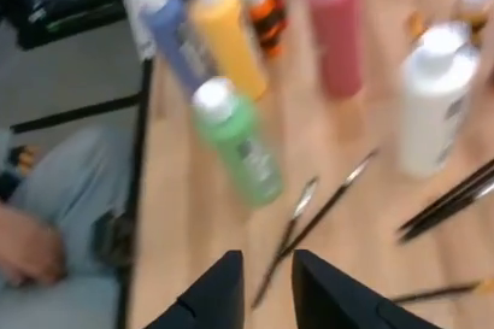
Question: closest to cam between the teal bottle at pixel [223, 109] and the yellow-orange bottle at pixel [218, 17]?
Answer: the teal bottle

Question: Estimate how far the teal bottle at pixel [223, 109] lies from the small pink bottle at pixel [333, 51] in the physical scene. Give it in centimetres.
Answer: ~16.1 centimetres

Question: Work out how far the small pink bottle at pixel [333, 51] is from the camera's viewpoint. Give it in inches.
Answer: ~15.6 inches

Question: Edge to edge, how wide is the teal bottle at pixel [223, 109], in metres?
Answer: ~0.041 metres

